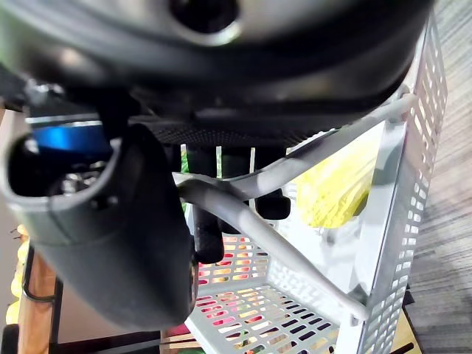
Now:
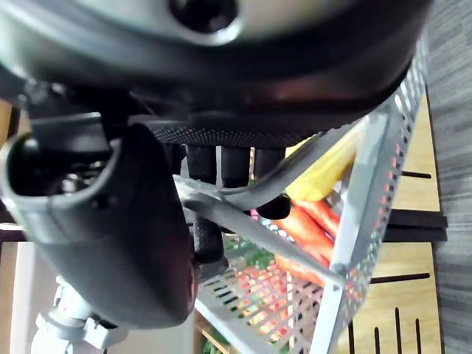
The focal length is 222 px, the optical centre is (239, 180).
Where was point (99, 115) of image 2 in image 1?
on the gripper
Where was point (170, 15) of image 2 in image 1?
on the gripper
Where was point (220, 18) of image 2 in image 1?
on the gripper
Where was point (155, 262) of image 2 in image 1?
on the gripper
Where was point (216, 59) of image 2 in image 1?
on the gripper
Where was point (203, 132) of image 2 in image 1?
on the gripper
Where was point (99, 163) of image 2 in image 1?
on the gripper
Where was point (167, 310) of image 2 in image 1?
on the gripper
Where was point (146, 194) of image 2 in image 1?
on the gripper
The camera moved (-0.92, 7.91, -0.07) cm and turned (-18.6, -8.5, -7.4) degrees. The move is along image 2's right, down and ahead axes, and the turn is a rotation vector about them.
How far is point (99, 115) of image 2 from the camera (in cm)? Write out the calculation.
In image 1: it moves with the camera, so can't triangulate
Depth ≈ 4.4 cm
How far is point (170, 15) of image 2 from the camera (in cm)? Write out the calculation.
In image 1: it moves with the camera, so can't triangulate
Depth ≈ 3.5 cm
